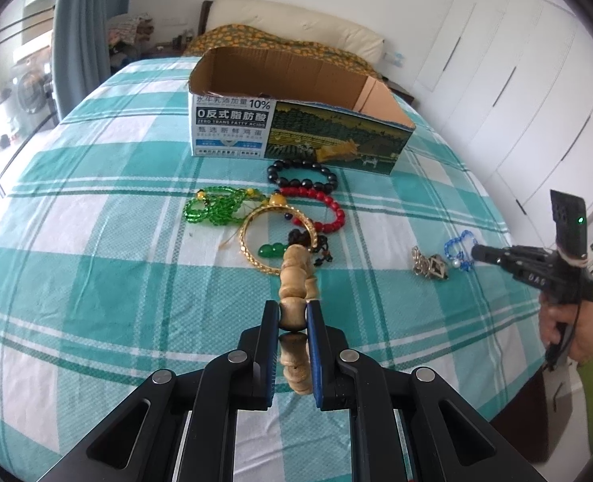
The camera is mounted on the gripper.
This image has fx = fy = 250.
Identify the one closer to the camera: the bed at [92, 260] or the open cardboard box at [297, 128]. The bed.
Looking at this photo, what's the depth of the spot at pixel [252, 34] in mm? Approximately 1465 mm.
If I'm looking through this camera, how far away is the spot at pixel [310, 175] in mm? Approximately 289 mm.
